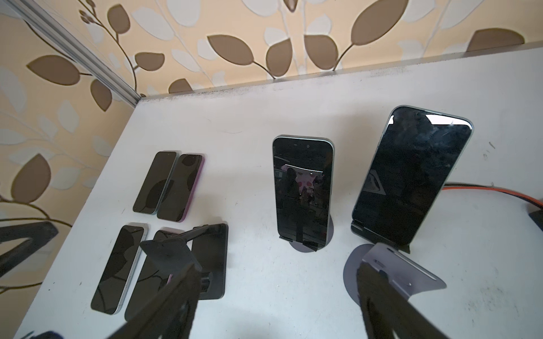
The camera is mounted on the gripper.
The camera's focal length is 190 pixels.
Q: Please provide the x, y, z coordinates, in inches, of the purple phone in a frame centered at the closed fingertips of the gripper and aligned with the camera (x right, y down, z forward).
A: (-8.3, -1.3, 13.8)
